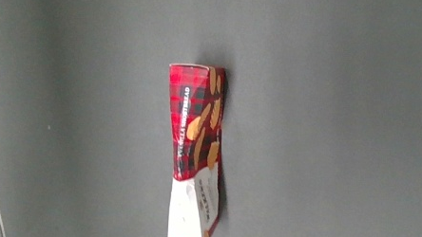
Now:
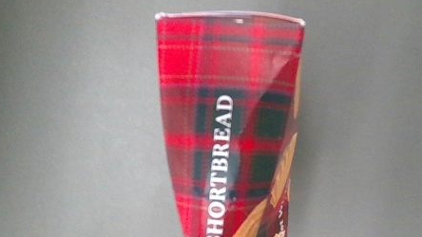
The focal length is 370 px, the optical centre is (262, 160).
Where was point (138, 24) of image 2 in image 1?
out of view
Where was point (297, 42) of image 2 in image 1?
moved
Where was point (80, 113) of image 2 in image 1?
[136, 90]
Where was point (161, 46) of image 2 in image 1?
moved
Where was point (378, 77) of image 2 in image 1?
out of view
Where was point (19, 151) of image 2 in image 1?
[95, 135]
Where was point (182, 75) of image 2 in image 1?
moved
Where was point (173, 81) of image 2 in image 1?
moved
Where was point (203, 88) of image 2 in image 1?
moved
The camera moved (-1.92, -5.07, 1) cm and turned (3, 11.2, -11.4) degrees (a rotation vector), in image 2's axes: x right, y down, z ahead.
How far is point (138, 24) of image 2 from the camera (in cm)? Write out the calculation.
Same point in image 1: out of view, so can't triangulate
Depth ≈ 42.7 cm
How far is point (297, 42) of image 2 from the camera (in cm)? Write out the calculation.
Same point in image 1: it moved, so can't triangulate
Depth ≈ 9.2 cm
